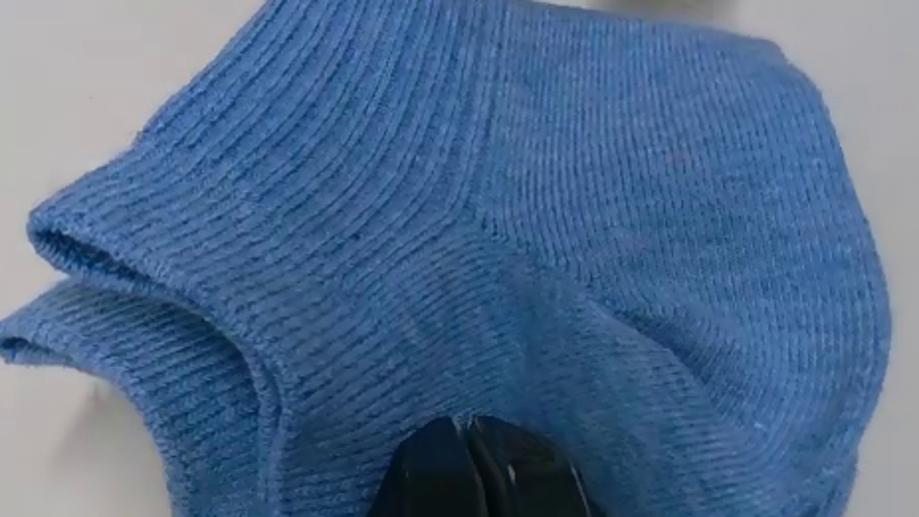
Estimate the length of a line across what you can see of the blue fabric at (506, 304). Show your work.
Real size ≈ 10.8 cm
Endpoints: (12, 360), (878, 263)
Apparent size = √((878 − 12)² + (360 − 263)²) = 871 px
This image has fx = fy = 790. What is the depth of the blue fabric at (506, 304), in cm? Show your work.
Depth = focal length × real size / apparent size = 790 × 10.8 / 871 = 9.8 cm
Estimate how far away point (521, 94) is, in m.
0.118
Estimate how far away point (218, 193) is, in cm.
9.3
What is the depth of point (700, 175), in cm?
11.0
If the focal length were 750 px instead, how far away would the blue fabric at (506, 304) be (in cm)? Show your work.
Depth = focal length × real size / apparent size = 750 × 10.8 / 871 = 9.3 cm
